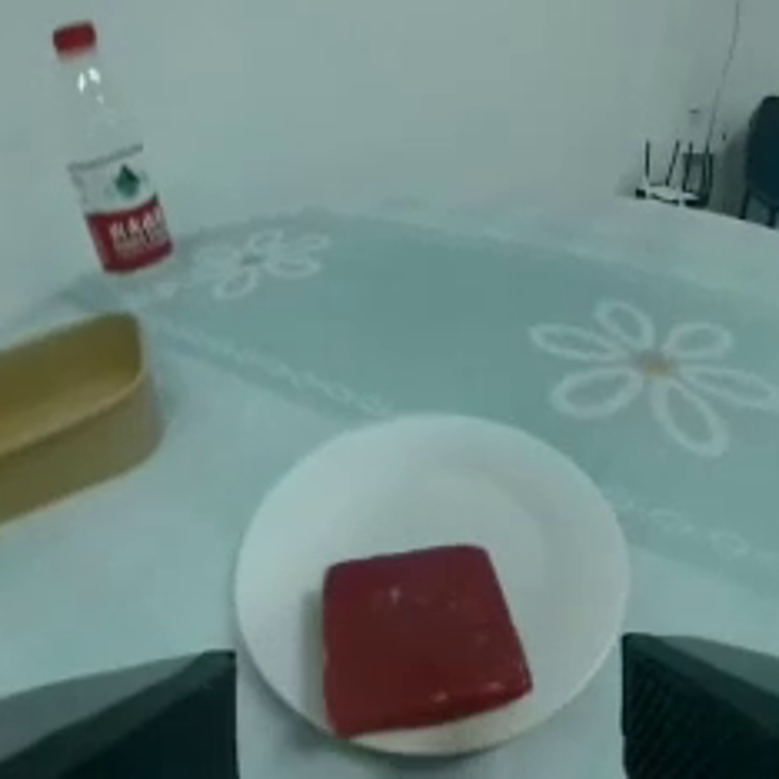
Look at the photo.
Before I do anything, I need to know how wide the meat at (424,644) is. 6.2 cm
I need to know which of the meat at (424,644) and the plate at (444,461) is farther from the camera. the plate
